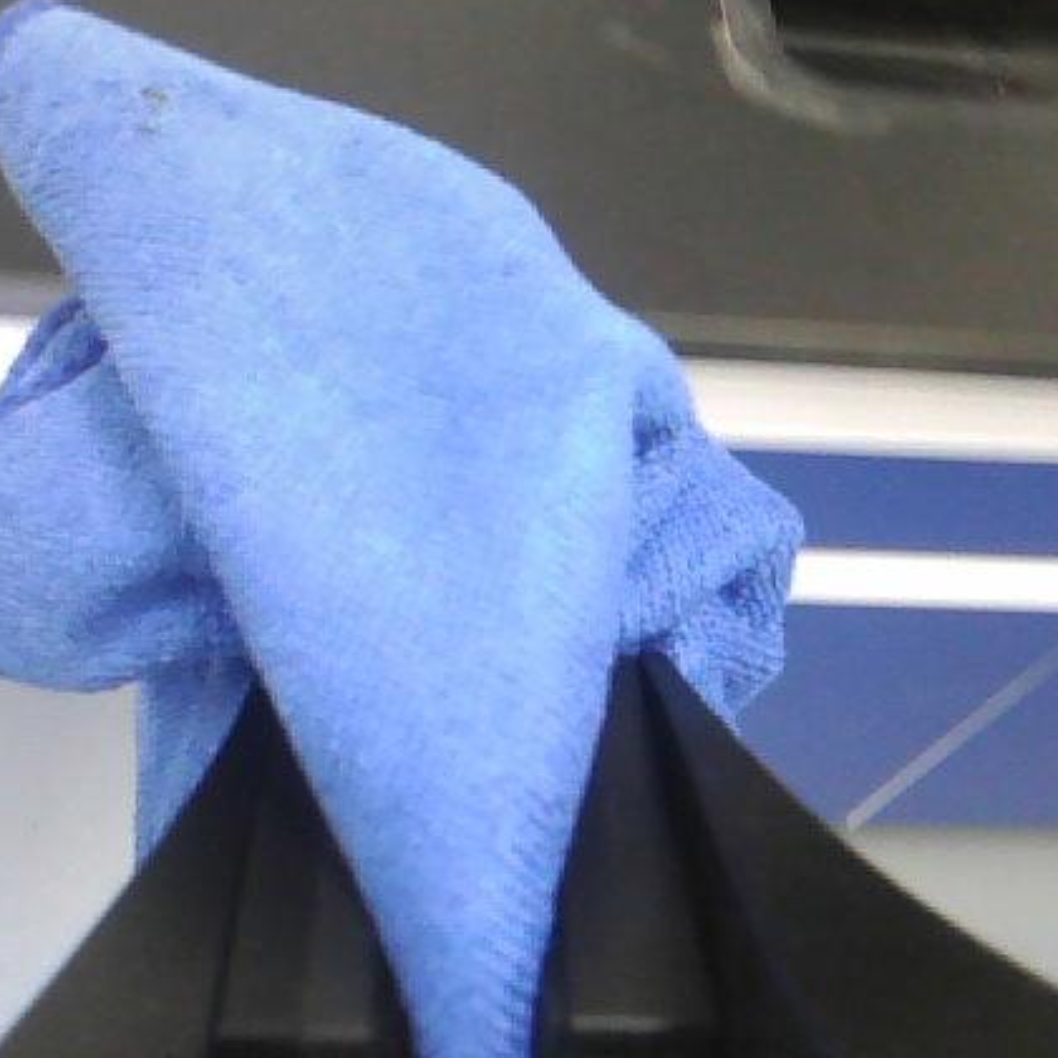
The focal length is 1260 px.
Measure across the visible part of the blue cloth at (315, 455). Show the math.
True size ≈ 6.4 cm
Edge pixels: (141, 711), (502, 183)
Size in the image = √((502 − 141)² + (711 − 183)²) = 640 px
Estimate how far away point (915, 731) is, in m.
0.858
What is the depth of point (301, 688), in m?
0.095
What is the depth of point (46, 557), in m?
0.118
